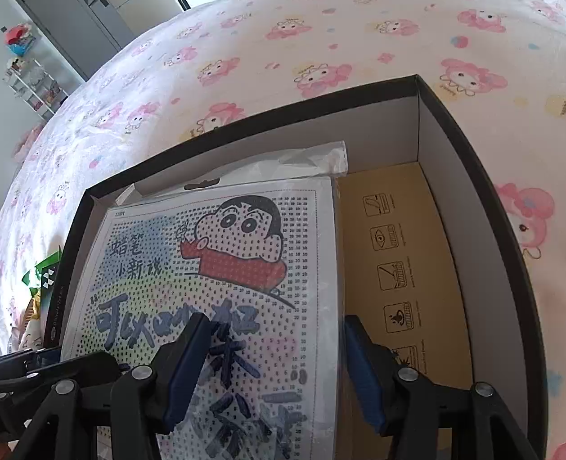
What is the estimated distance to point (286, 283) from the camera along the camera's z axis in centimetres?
13.2

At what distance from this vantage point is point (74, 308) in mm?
152

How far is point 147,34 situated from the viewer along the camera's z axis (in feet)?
2.439

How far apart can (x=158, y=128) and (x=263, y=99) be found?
17.3cm

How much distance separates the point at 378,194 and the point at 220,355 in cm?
15.5

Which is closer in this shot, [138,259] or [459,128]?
[459,128]

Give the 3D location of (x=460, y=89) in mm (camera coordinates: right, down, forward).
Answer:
(192, -155, 227)

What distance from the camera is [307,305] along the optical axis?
0.407ft

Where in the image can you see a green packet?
(38, 272)

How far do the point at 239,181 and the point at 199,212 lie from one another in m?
0.033

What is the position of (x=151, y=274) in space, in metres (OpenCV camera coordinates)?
(-0.081, 0.027, 0.156)

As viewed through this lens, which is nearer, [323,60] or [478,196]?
[478,196]

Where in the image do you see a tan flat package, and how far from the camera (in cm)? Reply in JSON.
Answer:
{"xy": [406, 276], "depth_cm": 16.6}

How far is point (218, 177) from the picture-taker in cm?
19.2

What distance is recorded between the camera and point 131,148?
15.02 inches

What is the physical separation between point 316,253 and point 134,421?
0.108 meters

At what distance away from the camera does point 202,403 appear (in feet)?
0.358

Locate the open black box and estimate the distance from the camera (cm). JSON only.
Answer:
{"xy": [459, 202], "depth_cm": 13.4}

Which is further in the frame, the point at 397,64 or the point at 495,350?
the point at 397,64

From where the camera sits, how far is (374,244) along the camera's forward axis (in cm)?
18.3
